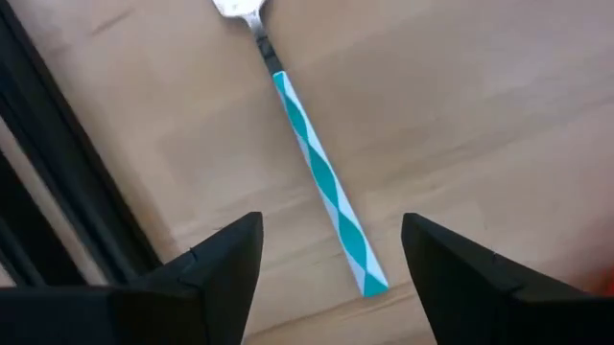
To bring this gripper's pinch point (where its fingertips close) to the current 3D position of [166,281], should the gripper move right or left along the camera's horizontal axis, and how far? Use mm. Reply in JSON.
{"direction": "left", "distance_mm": 38}

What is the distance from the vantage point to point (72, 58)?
0.504 feet

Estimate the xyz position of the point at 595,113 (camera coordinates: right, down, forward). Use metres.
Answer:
(0.127, -0.027, 0.136)

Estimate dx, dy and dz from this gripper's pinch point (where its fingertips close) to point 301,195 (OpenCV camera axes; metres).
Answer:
(-0.014, -0.009, 0.050)

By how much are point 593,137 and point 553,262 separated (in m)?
0.063

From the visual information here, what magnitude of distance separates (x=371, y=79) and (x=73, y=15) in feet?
0.481

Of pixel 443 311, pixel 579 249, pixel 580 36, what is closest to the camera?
pixel 443 311

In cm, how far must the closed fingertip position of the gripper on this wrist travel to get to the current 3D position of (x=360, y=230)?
5.3

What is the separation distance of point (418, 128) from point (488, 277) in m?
0.093

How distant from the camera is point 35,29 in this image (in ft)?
0.498

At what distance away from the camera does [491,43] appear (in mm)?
133

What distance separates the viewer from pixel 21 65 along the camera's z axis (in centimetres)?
15.1

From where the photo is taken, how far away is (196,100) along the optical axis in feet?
0.501

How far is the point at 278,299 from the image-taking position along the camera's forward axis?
0.580ft

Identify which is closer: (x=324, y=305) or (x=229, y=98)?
(x=229, y=98)

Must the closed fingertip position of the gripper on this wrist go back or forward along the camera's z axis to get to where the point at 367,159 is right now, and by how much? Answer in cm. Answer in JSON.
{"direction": "forward", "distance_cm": 4.2}

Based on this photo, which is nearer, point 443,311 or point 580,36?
point 443,311

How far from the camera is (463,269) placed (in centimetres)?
7.1

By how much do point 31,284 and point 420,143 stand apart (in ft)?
0.728

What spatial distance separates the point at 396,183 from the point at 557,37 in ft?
0.299

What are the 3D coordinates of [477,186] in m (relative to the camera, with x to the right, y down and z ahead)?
(0.081, 0.006, 0.149)

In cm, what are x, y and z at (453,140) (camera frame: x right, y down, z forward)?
(6.8, -1.6, 14.5)

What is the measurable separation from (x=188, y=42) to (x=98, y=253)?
123mm

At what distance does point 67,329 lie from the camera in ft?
0.112

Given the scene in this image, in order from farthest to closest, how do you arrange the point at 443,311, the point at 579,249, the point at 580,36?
the point at 579,249 > the point at 580,36 > the point at 443,311

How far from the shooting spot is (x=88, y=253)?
170 mm

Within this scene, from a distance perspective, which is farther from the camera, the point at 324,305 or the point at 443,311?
the point at 324,305
